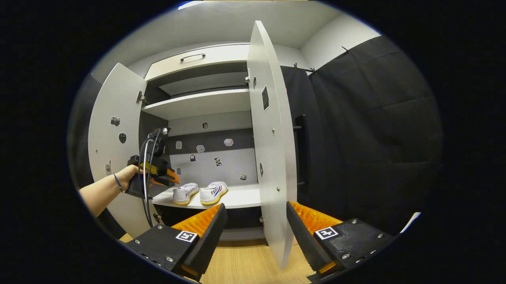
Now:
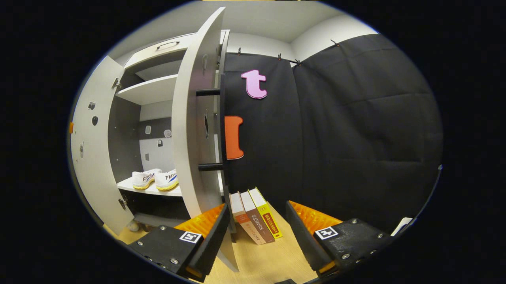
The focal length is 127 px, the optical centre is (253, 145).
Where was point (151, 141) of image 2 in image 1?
[183, 156]
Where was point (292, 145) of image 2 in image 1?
[316, 154]
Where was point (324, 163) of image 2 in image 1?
[346, 168]
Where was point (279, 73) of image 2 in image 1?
[298, 84]
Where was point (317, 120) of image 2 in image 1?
[338, 128]
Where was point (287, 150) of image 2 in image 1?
[312, 159]
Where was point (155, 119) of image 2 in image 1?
[185, 134]
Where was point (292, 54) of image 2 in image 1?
[305, 62]
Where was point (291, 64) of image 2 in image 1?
[307, 73]
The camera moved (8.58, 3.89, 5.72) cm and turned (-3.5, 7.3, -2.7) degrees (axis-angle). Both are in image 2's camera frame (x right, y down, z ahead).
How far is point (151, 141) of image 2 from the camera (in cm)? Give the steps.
Match in image 1: (183, 156)
Lens distortion: too large to triangulate
Estimated depth ≈ 54.9 cm
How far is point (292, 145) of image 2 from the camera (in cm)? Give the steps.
Match in image 1: (316, 154)
Lens distortion: too large to triangulate
Estimated depth ≈ 97.7 cm
